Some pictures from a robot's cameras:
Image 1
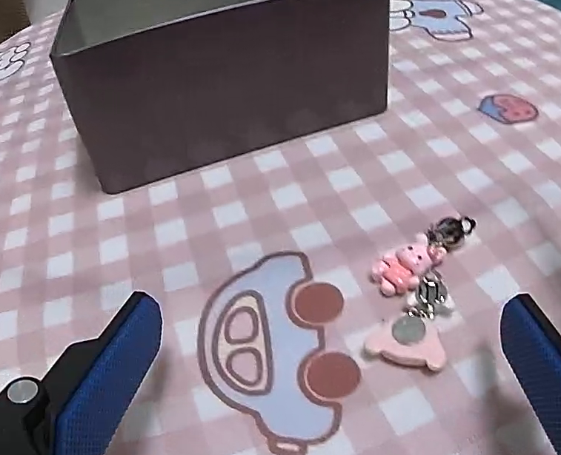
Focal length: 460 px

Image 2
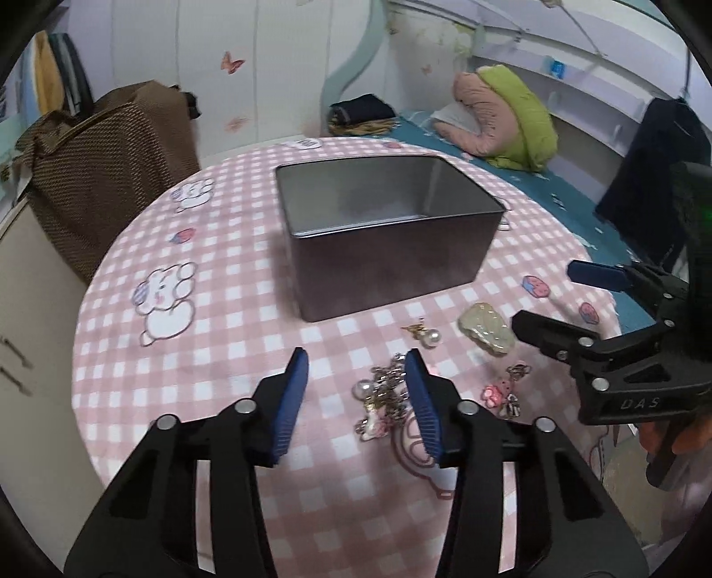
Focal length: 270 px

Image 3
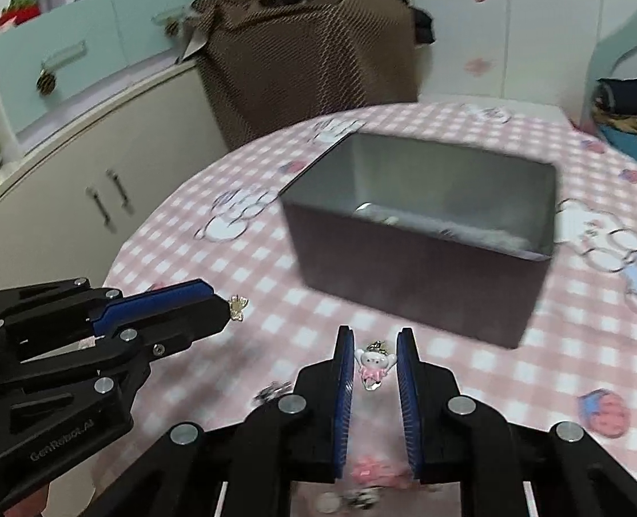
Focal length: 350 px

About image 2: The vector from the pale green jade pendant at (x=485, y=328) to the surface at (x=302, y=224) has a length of 16.8cm.
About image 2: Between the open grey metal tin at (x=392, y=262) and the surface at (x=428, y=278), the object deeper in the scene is the surface at (x=428, y=278).
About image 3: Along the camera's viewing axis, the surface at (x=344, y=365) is 9.8cm out.
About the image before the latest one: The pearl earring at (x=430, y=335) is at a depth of 16.5cm.
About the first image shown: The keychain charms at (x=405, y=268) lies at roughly 14.6cm from the camera.
